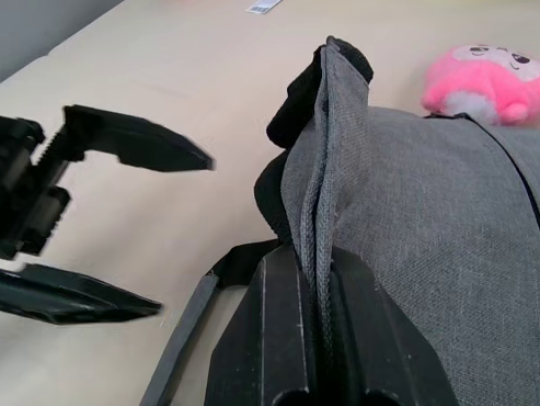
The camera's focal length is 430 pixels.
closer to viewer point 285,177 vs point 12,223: point 285,177
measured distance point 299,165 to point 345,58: 4.0 centimetres
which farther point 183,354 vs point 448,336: point 183,354
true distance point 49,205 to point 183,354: 12.3 centimetres
